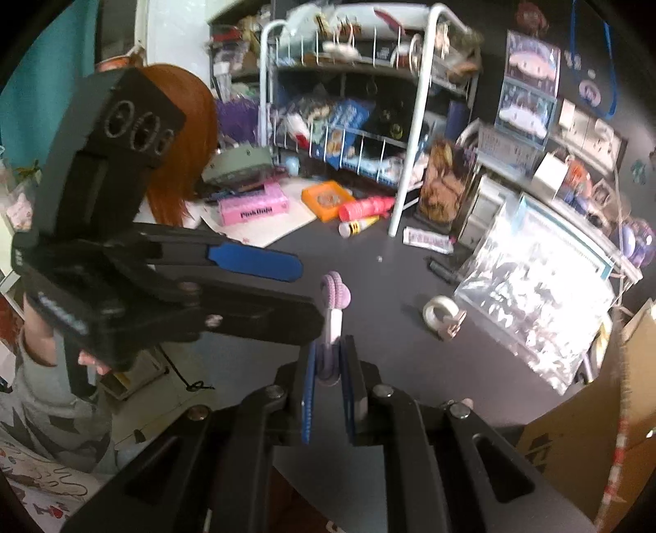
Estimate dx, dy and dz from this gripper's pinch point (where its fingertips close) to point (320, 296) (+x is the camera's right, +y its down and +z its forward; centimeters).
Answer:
(-0.9, -1.4, 16.1)

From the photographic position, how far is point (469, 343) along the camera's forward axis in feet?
0.822

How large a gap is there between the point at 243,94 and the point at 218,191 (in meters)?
0.384

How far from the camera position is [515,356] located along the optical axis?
0.767 feet

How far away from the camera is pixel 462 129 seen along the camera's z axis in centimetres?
32.8

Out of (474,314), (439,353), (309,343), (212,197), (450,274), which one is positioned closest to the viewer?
(309,343)

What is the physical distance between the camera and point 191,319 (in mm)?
71

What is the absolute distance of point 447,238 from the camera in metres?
0.390

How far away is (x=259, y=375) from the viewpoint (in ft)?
0.714

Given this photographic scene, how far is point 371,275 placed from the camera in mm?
319

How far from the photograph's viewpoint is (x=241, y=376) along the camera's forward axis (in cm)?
21.4

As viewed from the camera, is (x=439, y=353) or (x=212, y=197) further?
(x=212, y=197)

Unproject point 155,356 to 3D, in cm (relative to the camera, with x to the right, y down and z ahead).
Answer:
(-75.3, 34.5, 87.1)

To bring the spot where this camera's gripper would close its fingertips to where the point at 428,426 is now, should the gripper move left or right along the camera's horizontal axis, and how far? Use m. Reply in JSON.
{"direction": "right", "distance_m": 0.030}

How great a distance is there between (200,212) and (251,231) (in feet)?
0.357

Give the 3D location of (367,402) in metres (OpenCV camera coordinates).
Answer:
(0.013, 0.042, 0.076)

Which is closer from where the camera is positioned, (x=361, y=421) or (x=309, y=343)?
(x=361, y=421)

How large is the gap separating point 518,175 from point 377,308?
0.285 m

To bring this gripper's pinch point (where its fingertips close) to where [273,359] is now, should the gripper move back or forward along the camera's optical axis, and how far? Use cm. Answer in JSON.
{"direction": "forward", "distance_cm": 10.1}

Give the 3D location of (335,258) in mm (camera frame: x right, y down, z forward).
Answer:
(12, -25, 338)

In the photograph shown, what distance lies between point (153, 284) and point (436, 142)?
41.3cm

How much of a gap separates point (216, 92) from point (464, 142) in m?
0.661

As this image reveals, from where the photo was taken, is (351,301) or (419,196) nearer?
(351,301)

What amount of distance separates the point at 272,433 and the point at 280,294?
49mm

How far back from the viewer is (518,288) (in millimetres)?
247

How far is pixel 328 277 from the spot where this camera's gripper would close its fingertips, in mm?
37

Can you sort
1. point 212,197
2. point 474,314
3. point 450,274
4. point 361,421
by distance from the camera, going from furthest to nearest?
point 212,197 → point 450,274 → point 474,314 → point 361,421
